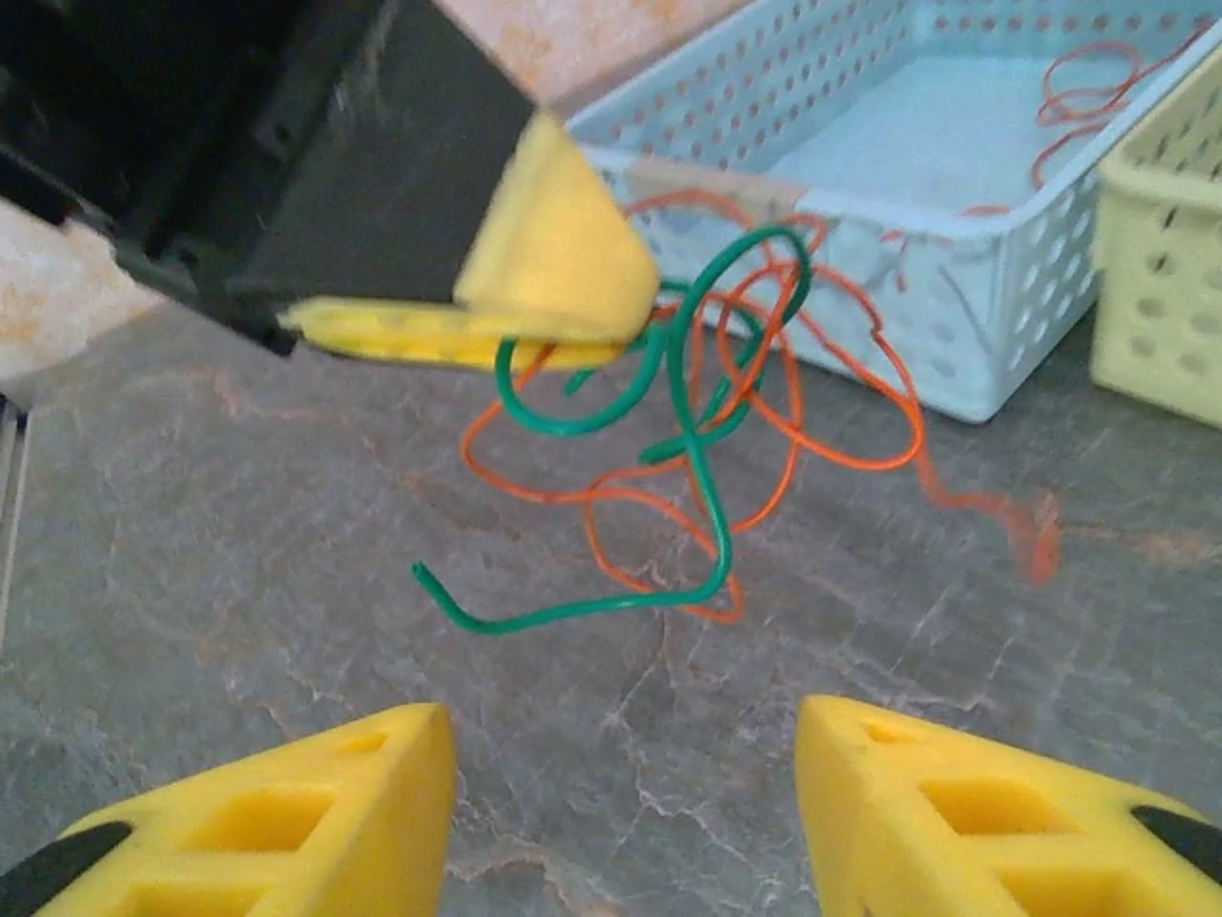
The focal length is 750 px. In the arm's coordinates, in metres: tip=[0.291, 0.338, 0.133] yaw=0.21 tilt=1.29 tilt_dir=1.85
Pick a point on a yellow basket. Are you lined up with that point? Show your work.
Yellow basket: at (1156, 354)
Where the gripper would land if it went straight down: below the picture
Offset right in the picture ≈ 0.147 m
Offset up in the picture ≈ 0.140 m
Picture right, in the arm's axes = (cos(yaw), sin(yaw)) = (cos(0.21), sin(0.21)) = (0.978, 0.208)
Picture up, in the arm's axes = (-sin(yaw), cos(yaw)) = (-0.208, 0.978)
Move = offset right × picture right + offset up × picture up = 0.147 × (0.978, 0.208) + 0.140 × (-0.208, 0.978) = (0.115, 0.167) m
New position = tip + move = (0.291, 0.338) + (0.115, 0.167) = (0.406, 0.505) m
Distance to move = √(0.115² + 0.167²) = 0.203 m
Lined up (within 0.02 m)? 0.203 ≥ 0.02, so no
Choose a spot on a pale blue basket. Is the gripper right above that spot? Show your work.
Pale blue basket: at (881, 115)
Where the gripper would land if it went straight down: below the picture
Offset right in the picture ≈ 0.130 m
Offset up in the picture ≈ 0.396 m
Picture right, in the arm's axes = (cos(yaw), sin(yaw)) = (cos(0.21), sin(0.21)) = (0.978, 0.208)
Picture up, in the arm's axes = (-sin(yaw), cos(yaw)) = (-0.208, 0.978)
Move = offset right × picture right + offset up × picture up = 0.130 × (0.978, 0.208) + 0.396 × (-0.208, 0.978) = (0.045, 0.414) m
New position = tip + move = (0.291, 0.338) + (0.045, 0.414) = (0.336, 0.752) m
Distance to move = √(0.045² + 0.414²) = 0.416 m
Lined up (within 0.02 m)? 0.416 ≥ 0.02, so no
